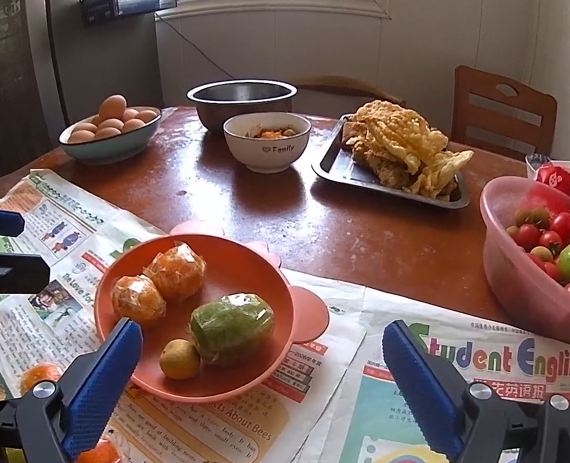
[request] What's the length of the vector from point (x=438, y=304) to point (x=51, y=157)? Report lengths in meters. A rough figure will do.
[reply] About 0.66 meters.
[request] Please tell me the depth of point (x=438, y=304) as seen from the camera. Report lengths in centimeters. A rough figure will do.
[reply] The camera is 25 centimeters from point (x=438, y=304).
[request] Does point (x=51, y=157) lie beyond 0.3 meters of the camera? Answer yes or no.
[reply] Yes.
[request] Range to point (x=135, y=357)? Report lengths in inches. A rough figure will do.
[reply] Close to 4 inches.
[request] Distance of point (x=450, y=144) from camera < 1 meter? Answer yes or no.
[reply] Yes.
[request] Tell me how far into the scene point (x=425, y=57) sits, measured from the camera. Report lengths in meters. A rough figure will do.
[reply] Roughly 0.98 meters.
